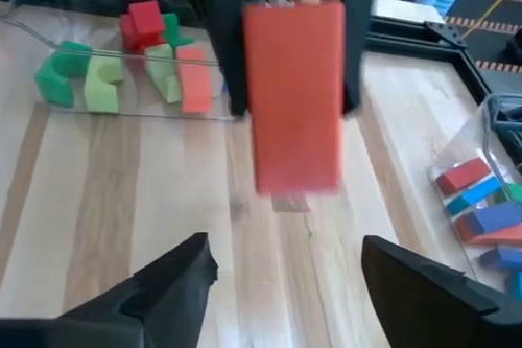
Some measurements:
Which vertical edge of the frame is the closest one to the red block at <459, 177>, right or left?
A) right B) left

A

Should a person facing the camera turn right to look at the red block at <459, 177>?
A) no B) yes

A

